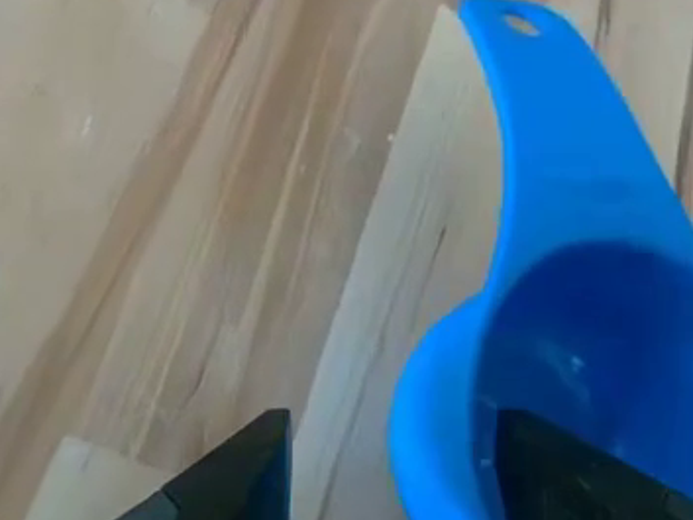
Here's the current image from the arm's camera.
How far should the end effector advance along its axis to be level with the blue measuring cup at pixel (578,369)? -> 3.5 cm more.
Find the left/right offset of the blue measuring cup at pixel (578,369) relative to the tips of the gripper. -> From here, 4.2 cm right.
